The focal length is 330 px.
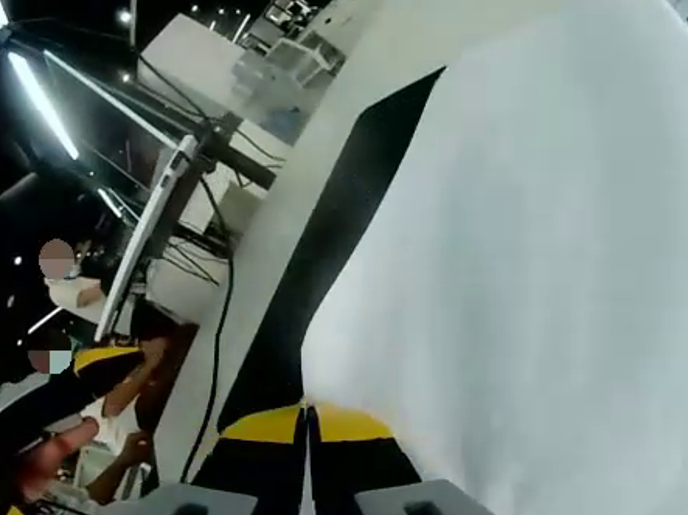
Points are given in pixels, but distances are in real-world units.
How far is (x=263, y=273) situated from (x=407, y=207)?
0.570 feet

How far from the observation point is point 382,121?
25.9 cm

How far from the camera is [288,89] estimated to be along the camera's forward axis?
3140 millimetres

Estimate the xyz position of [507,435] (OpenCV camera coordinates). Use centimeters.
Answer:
(4.8, 4.9, 7.5)

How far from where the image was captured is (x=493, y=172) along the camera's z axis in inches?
5.26

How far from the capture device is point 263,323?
0.24m

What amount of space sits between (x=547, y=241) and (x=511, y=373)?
0.04 meters

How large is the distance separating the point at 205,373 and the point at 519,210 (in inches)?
11.91

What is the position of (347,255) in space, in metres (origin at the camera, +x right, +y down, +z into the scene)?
(0.002, -0.001, 0.200)

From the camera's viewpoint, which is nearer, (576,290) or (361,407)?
(576,290)

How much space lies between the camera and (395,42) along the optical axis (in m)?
0.35

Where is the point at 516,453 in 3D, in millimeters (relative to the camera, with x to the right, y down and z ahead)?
(50, 53, 69)

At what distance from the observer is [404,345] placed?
4.94 inches

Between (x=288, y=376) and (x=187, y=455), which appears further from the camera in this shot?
(x=187, y=455)

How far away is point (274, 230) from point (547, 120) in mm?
276

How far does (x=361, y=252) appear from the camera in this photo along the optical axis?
0.595ft

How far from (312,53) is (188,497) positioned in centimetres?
310.4

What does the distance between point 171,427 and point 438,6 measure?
59.2 cm

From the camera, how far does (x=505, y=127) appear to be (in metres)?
0.14

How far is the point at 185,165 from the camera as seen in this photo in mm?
341

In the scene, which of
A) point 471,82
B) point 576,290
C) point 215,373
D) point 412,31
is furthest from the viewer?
point 412,31

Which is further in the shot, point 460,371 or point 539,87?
point 539,87

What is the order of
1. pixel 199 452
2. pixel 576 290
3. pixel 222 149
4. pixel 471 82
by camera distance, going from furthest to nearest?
pixel 222 149 → pixel 199 452 → pixel 471 82 → pixel 576 290
